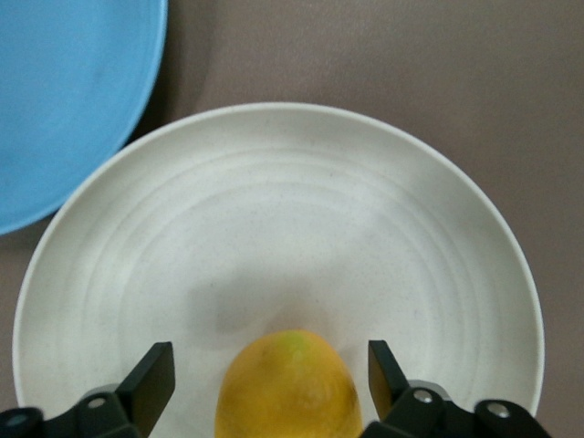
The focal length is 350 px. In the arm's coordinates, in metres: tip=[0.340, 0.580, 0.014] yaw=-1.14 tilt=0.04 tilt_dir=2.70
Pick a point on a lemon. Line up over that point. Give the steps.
Lemon: pixel (287, 388)
Where the gripper would land: (271, 348)
Offset right in the image ~ 0.008 m
Offset up in the image ~ 0.004 m
Image right, in the arm's axes = (cos(yaw), sin(yaw)) = (cos(-1.14), sin(-1.14)) = (0.418, -0.909)
Image up, in the arm's axes = (-sin(yaw), cos(yaw)) = (0.909, 0.418)
Move = offset right * image right + offset up * image up = 0.008 * (0.418, -0.909) + 0.004 * (0.909, 0.418) = (0.007, -0.006) m
Goal = tip + move = (0.340, 0.580) + (0.007, -0.006) = (0.347, 0.574) m
Distance to move = sqrt(0.007**2 + (-0.006)**2) = 0.009 m
Lined up before the move (within 0.02 m)? 0.009 < 0.02, so yes
